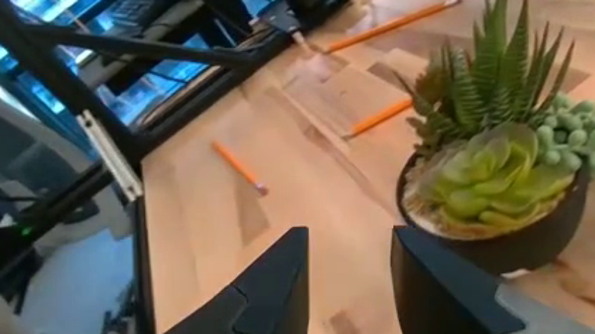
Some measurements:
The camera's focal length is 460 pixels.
**Does aligning the hand with the succulent located at (x=489, y=189) involve moving right?**
yes

**Robot, how far forward along the gripper's axis is the succulent located at (x=489, y=189) from your fingertips? Use centimeters. Digits only.**
10.4

